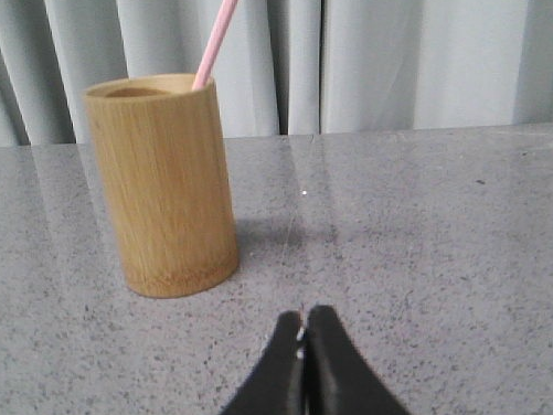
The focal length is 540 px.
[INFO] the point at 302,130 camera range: 69.0 centimetres
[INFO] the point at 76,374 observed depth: 29.6 centimetres
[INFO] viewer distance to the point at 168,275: 34.7 centimetres
